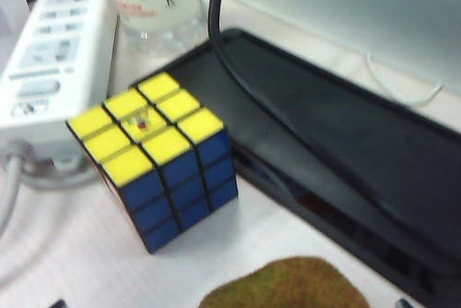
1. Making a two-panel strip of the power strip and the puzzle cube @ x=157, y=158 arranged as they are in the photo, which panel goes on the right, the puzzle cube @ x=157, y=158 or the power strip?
the puzzle cube
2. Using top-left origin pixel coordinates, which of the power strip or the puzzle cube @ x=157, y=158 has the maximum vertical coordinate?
the puzzle cube
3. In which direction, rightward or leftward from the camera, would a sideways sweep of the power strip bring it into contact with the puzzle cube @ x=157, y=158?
rightward
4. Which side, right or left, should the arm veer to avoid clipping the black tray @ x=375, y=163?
left
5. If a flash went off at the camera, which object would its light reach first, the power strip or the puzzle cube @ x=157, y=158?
the puzzle cube
